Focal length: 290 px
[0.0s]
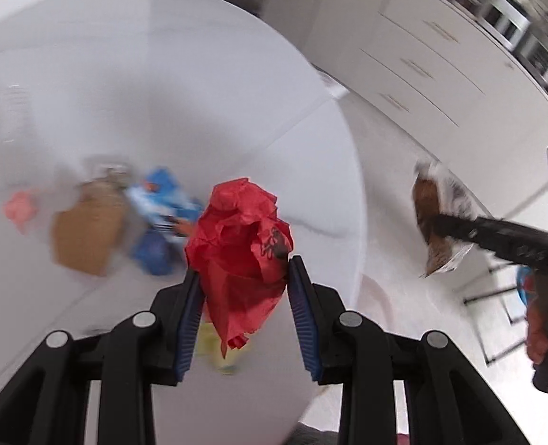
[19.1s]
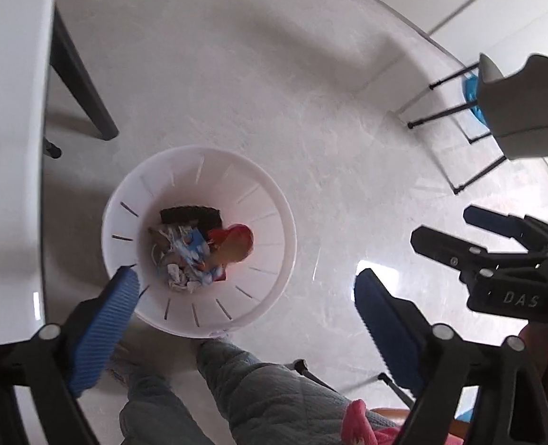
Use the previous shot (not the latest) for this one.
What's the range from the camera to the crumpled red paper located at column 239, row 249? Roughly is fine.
4 inches
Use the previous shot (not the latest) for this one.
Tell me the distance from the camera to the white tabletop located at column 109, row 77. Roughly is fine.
15 inches
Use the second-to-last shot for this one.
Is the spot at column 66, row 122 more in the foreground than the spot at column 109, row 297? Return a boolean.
False
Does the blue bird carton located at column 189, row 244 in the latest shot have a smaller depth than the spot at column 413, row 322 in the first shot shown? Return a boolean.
True
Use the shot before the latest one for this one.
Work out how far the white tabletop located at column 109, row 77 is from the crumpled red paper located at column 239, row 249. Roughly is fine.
17 inches
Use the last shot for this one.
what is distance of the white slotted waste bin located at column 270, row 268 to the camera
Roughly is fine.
17 inches
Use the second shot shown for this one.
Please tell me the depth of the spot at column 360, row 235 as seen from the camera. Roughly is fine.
43 inches
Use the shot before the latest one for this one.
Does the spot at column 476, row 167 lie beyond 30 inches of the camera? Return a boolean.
True
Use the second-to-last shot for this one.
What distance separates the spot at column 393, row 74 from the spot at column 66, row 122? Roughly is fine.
72 inches
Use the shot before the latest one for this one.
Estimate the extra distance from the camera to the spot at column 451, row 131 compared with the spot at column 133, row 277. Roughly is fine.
52 inches
